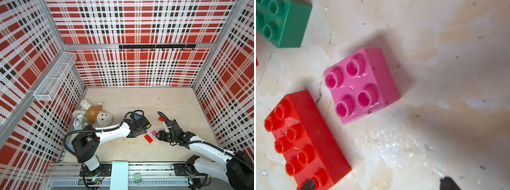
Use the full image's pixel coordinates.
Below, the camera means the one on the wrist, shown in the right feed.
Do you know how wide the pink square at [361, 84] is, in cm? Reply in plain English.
Side to side, the width of the pink square at [361, 84] is about 3.7 cm.
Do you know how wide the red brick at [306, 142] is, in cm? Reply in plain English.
Side to side, the width of the red brick at [306, 142] is about 3.8 cm.
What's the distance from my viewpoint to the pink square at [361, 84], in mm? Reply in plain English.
The range from the camera to the pink square at [361, 84] is 121 mm.
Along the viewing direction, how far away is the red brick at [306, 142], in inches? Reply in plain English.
The depth of the red brick at [306, 142] is 5.9 in.
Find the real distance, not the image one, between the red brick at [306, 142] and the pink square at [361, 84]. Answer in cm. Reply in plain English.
The red brick at [306, 142] and the pink square at [361, 84] sit about 6.1 cm from each other.
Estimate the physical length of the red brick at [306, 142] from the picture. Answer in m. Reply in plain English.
The span of the red brick at [306, 142] along its longest direction is 0.063 m.
